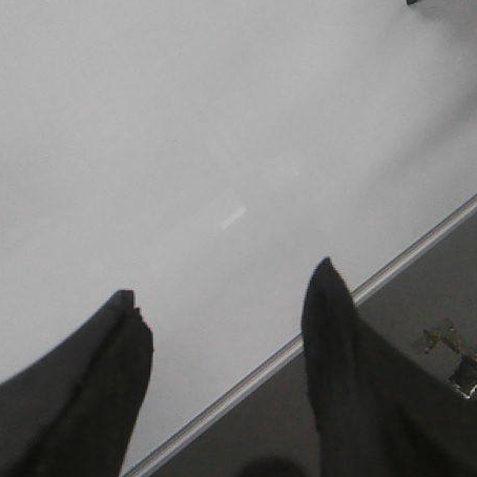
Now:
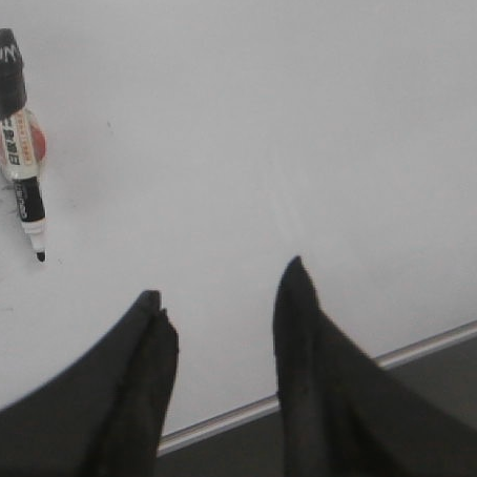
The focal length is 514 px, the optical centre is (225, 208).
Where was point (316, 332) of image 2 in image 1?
on the gripper
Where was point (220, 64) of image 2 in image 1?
[60, 51]
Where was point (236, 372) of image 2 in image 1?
[206, 367]
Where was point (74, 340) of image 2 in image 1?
hidden
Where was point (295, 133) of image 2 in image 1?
[183, 102]
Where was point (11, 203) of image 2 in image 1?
out of view
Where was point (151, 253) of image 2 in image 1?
[64, 288]
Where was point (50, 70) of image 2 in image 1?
out of view
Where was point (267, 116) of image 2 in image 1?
[142, 93]
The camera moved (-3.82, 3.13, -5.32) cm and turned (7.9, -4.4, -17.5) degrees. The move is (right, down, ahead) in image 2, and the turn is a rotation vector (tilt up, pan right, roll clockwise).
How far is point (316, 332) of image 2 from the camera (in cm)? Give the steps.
Match in image 1: it moves with the camera, so can't triangulate
Depth by eye ≈ 9.6 cm
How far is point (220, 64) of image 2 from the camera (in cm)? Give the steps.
Match in image 1: (60, 51)
Lens distortion: small
Without the rotation = (60, 51) rotated by (-7.9, 4.4, 17.5) degrees = (148, 93)
Disparity in x = 148 - 220 = -72 px
Pixels from centre = 148 - 225 = -77 px
Depth = (focal length · move right - pixels from centre · move ahead) / disparity = (514 · (-3.82) - (-77) · (-5.32)) / (-72) = (-1963.48 - 409.64) / (-72) = -2373.12 / (-72) = 33.0 cm
